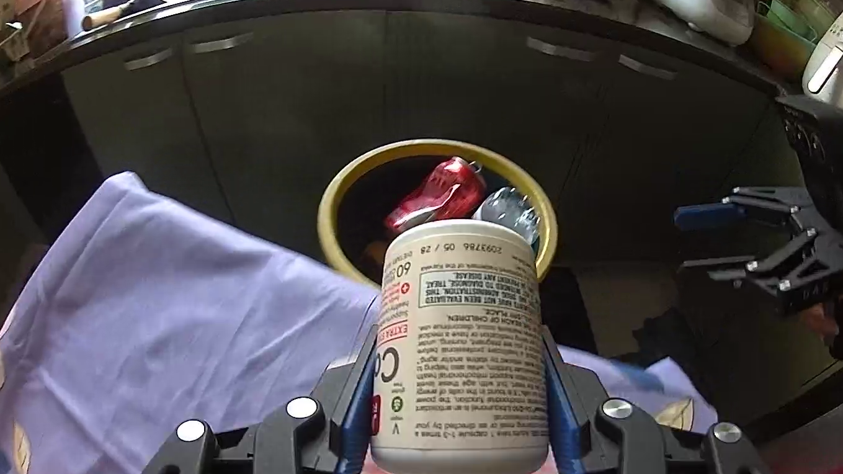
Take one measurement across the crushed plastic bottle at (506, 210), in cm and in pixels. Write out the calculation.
Real size ≈ 6.0 cm
Endpoints: (485, 198), (538, 229)
Size in the image = √((538 - 485)² + (229 - 198)²) = 61 px
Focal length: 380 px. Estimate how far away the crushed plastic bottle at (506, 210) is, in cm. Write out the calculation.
Distance = focal length × real size / size in the image = 380 × 6.0 / 61 = 37.4 cm
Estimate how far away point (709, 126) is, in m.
0.719
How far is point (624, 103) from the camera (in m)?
0.681
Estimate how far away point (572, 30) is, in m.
0.560
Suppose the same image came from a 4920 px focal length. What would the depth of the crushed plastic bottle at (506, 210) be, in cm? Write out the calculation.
Distance = focal length × real size / size in the image = 4920 × 6.0 / 61 = 483.9 cm
